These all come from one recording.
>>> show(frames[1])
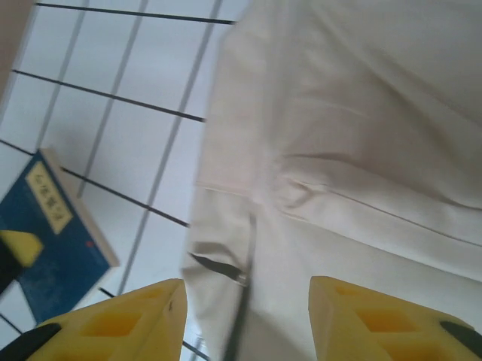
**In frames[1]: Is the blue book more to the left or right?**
left

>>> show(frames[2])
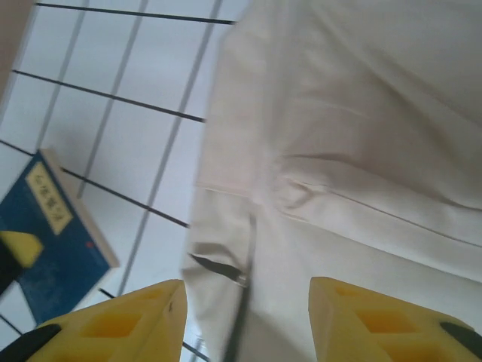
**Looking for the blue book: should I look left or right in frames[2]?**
left

